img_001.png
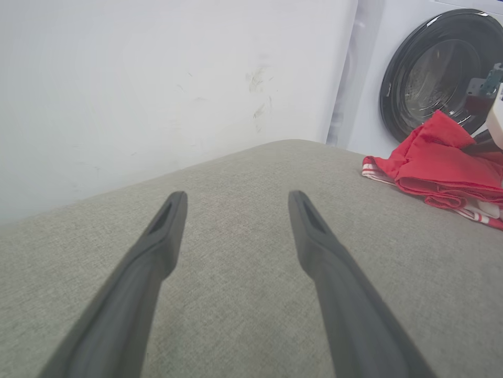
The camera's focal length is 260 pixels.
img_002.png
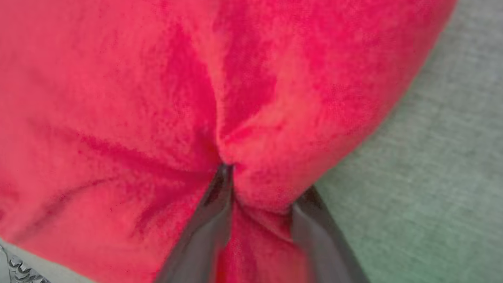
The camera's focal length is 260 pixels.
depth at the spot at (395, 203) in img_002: 2.8 inches
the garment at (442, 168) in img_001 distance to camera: 13.1 inches
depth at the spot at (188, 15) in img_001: 18.7 inches
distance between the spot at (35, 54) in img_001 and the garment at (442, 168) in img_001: 22.3 inches
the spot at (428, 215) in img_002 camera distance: 2.6 inches
